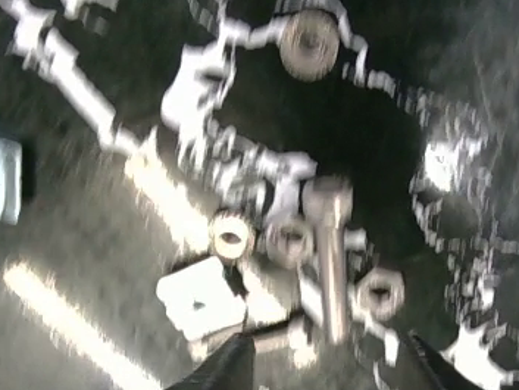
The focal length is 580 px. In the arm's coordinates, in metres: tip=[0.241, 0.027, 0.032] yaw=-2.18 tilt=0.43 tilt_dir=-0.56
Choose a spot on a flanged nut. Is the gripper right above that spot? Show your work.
Flanged nut: pixel (378, 290)
Where the gripper would land: (327, 302)
Error right in the image ~ 0.015 m
Error up in the image ~ 0.004 m
Image right, in the arm's axes = (cos(yaw), sin(yaw)) = (cos(-2.18), sin(-2.18)) = (-0.572, -0.820)
Image up, in the arm's axes = (-sin(yaw), cos(yaw)) = (0.820, -0.572)
Move = error right * image right + error up * image up = 0.015 * (-0.572, -0.820) + 0.004 * (0.820, -0.572) = (-0.005, -0.015) m
Target = tip + move = (0.241, 0.027) + (-0.005, -0.015) = (0.236, 0.012) m
Distance to move = sqrt((-0.005)**2 + (-0.015)**2) = 0.016 m
Lined up (within 0.02 m)? 0.016 < 0.02, so yes
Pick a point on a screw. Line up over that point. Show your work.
Screw: pixel (327, 195)
Where the gripper would land: (327, 302)
Error right in the image ~ 0.000 m
Error up in the image ~ 0.034 m
Image right, in the arm's axes = (cos(yaw), sin(yaw)) = (cos(-2.18), sin(-2.18)) = (-0.572, -0.820)
Image up, in the arm's axes = (-sin(yaw), cos(yaw)) = (0.820, -0.572)
Move = error right * image right + error up * image up = 0.000 * (-0.572, -0.820) + 0.034 * (0.820, -0.572) = (0.028, -0.019) m
Target = tip + move = (0.241, 0.027) + (0.028, -0.019) = (0.269, 0.008) m
Distance to move = sqrt(0.028**2 + (-0.019)**2) = 0.034 m
Lined up before moving (within 0.02 m)? 0.034 >= 0.02, so no
